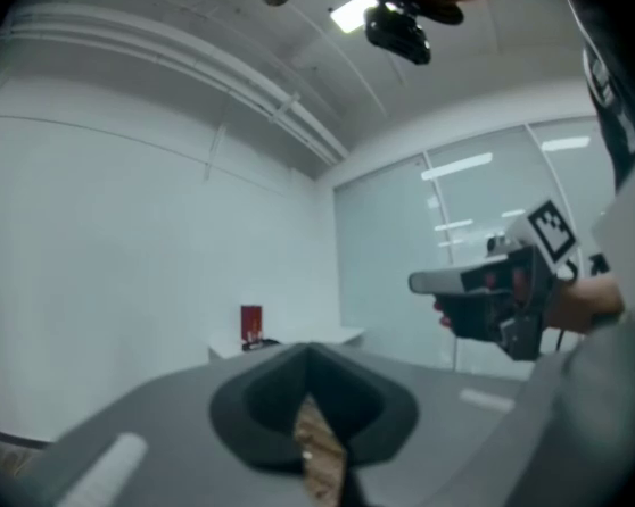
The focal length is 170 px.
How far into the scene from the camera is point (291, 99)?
1.17m

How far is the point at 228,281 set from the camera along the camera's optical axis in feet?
3.83

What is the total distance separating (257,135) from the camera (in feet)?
5.34

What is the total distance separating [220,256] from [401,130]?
2.24 metres

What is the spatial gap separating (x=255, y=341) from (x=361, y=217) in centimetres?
149.2

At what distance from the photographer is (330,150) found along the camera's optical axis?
2.17 metres

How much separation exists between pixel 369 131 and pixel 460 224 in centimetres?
155.7

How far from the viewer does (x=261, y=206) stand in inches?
59.96

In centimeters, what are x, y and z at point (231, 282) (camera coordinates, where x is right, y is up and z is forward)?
(-64.5, -21.8, 118.9)

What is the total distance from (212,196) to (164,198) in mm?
359

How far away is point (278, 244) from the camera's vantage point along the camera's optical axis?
160.6 cm

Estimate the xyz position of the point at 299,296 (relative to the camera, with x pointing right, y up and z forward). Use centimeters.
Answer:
(-17.8, -43.7, 171.0)

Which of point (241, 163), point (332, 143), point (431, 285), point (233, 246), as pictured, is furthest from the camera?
point (332, 143)

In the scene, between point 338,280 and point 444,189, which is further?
point 338,280

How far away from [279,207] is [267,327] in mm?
1167

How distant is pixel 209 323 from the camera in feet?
3.28

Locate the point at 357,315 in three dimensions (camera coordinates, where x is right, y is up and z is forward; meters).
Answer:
(0.397, -0.602, 1.599)

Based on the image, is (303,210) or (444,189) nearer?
(444,189)

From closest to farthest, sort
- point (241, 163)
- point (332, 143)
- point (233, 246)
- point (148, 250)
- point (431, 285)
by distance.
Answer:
point (431, 285) → point (148, 250) → point (233, 246) → point (241, 163) → point (332, 143)

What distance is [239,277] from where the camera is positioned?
1.25m

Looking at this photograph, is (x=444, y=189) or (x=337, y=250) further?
(x=337, y=250)

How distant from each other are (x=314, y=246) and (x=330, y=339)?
3.669 ft

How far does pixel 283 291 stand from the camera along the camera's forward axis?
61.51 inches
